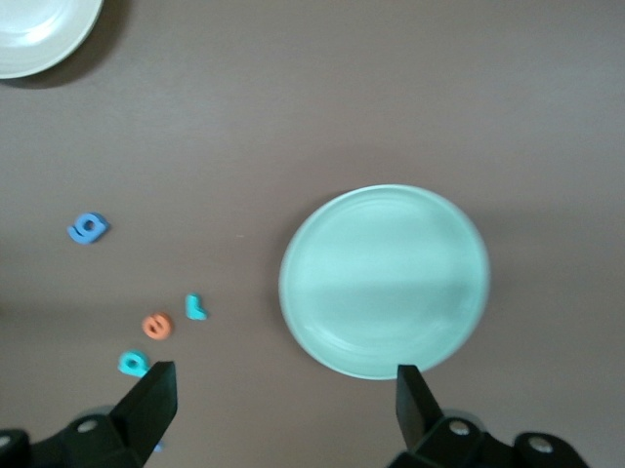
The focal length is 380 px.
[INFO] the green plate seen at (383, 281) sideways correction (inches): right 3.2
[INFO] gripper advance to level with the green plate seen at (383, 281) (inches): 8.7
